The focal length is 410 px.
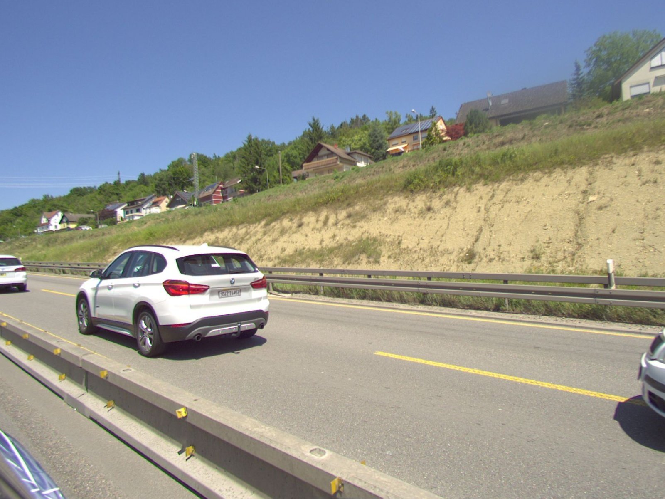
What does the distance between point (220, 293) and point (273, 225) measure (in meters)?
22.3

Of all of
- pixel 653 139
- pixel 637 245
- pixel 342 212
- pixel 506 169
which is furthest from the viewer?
pixel 342 212

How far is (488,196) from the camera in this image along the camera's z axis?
18.1 metres

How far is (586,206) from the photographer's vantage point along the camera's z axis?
14673 mm

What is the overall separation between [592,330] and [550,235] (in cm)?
761

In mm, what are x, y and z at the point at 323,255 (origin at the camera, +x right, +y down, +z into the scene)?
(-442, 256, 19891)

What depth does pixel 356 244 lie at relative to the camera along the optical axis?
1928 centimetres

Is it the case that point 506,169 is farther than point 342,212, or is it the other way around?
point 342,212

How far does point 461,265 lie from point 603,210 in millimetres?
5081

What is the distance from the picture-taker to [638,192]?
13.8 meters

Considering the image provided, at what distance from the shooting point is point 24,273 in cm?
1594

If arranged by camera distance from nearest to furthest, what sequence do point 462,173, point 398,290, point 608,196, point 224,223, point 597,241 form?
1. point 398,290
2. point 597,241
3. point 608,196
4. point 462,173
5. point 224,223

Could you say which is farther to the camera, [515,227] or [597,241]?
[515,227]

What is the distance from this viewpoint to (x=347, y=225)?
21.8 metres

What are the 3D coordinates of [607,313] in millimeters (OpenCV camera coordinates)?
(5361, 1210, 7903)

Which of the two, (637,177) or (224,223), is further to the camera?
(224,223)

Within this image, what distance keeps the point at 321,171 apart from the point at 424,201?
57148mm

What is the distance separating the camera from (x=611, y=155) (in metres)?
16.4

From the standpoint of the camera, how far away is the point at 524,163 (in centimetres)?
1893

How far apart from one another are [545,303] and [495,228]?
712cm

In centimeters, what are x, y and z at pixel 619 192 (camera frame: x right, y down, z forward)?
(1011, -195, 1429)

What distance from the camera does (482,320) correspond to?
858 cm

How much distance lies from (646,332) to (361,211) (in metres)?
16.5
